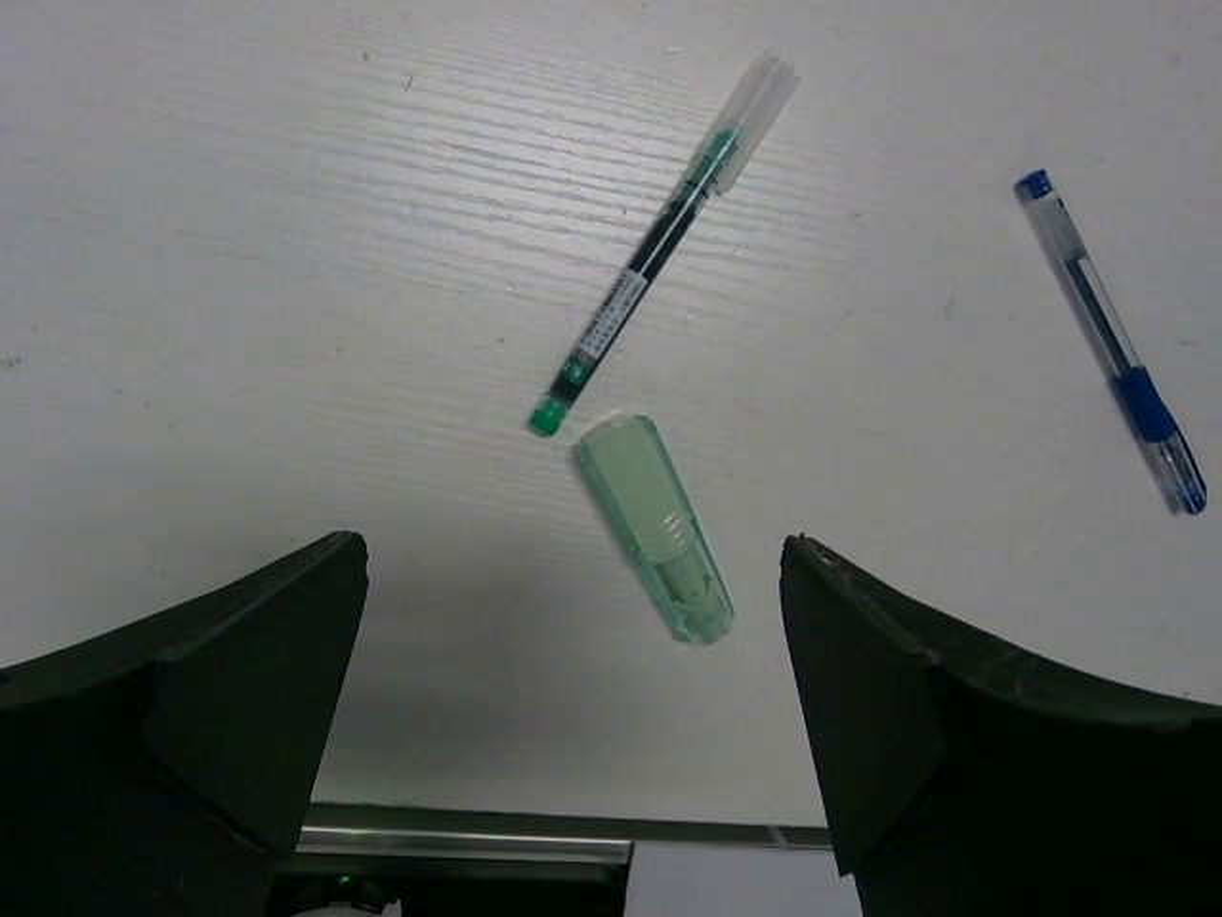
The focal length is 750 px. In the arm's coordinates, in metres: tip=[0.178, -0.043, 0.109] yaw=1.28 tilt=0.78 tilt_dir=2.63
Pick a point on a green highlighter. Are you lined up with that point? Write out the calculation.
Green highlighter: at (625, 463)
Where the gripper would land, going straight down: (519, 477)
Error right in the picture ~ 0.033 m
Error up in the picture ~ 0.005 m
Picture right, in the arm's axes = (cos(yaw), sin(yaw)) = (cos(1.28), sin(1.28)) = (0.287, 0.958)
Picture up, in the arm's axes = (-sin(yaw), cos(yaw)) = (-0.958, 0.287)
Move = error right * picture right + error up * picture up = 0.033 * (0.287, 0.958) + 0.005 * (-0.958, 0.287) = (0.005, 0.033) m
Goal = tip + move = (0.178, -0.043) + (0.005, 0.033) = (0.183, -0.010) m
Distance to move = sqrt(0.005**2 + 0.033**2) = 0.033 m
Lined up (within 0.02 m)? 0.033 >= 0.02, so no
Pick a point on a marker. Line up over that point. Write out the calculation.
Marker: at (1165, 444)
Where the gripper would land, going straight down: (519, 477)
Error right in the picture ~ 0.246 m
Error up in the picture ~ 0.006 m
Picture right, in the arm's axes = (cos(yaw), sin(yaw)) = (cos(1.28), sin(1.28)) = (0.287, 0.958)
Picture up, in the arm's axes = (-sin(yaw), cos(yaw)) = (-0.958, 0.287)
Move = error right * picture right + error up * picture up = 0.246 * (0.287, 0.958) + 0.006 * (-0.958, 0.287) = (0.065, 0.237) m
Goal = tip + move = (0.178, -0.043) + (0.065, 0.237) = (0.243, 0.194) m
Distance to move = sqrt(0.065**2 + 0.237**2) = 0.246 m
Lined up before the move (within 0.02 m)? 0.246 >= 0.02, so no
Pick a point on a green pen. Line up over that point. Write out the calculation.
Green pen: at (770, 81)
Where the gripper would land, going straight down: (519, 477)
Error right in the picture ~ 0.083 m
Error up in the picture ~ 0.128 m
Picture right, in the arm's axes = (cos(yaw), sin(yaw)) = (cos(1.28), sin(1.28)) = (0.287, 0.958)
Picture up, in the arm's axes = (-sin(yaw), cos(yaw)) = (-0.958, 0.287)
Move = error right * picture right + error up * picture up = 0.083 * (0.287, 0.958) + 0.128 * (-0.958, 0.287) = (-0.099, 0.116) m
Goal = tip + move = (0.178, -0.043) + (-0.099, 0.116) = (0.079, 0.073) m
Distance to move = sqrt((-0.099)**2 + 0.116**2) = 0.153 m
Lined up before the move (within 0.02 m)? 0.153 >= 0.02, so no
